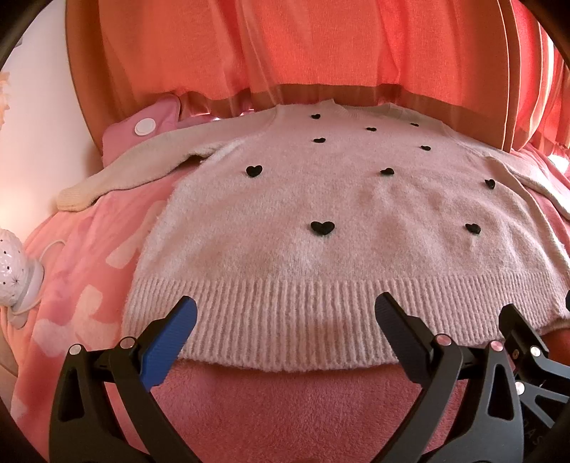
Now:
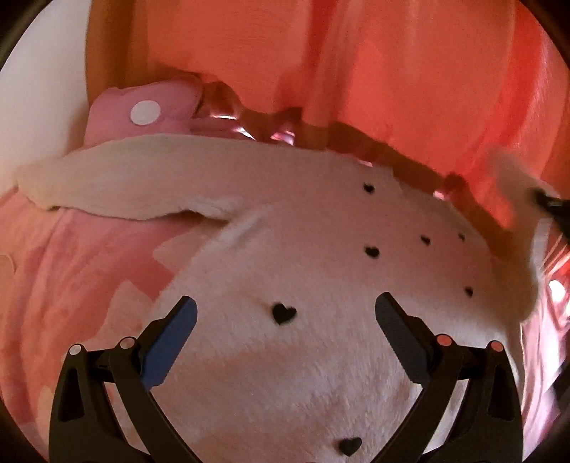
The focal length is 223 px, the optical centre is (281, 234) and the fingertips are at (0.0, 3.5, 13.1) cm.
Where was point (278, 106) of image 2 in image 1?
[233, 91]
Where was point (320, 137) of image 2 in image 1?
[268, 98]
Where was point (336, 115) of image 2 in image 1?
[272, 80]
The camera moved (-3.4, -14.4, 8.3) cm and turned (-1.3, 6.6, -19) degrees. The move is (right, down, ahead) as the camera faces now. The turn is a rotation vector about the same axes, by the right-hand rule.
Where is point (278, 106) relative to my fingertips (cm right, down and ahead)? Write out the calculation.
Match in image 1: (233, 91)
Lens distortion: too large to triangulate
Depth ~ 28.5 cm
Right of the camera ~ -0.4 cm
Down from the camera ~ -18.5 cm
From the fingertips = (right, down, depth) - fingertips = (-0.4, -18.5, 28.5) - (0.0, 3.5, 13.1) = (-0.4, -22.0, 15.4) cm
If I closed now, would that point be between the fingertips? no
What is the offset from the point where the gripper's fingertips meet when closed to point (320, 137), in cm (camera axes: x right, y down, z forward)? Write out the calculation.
Match in image 1: (268, 98)
Lens distortion: too large to triangulate
Depth ~ 31.5 cm
Right of the camera ~ 5.9 cm
Down from the camera ~ -14.9 cm
From the fingertips = (right, down, depth) - fingertips = (5.9, -14.9, 31.5) - (0.0, 3.5, 13.1) = (5.9, -18.4, 18.4) cm
If I closed now, would that point be between the fingertips? no
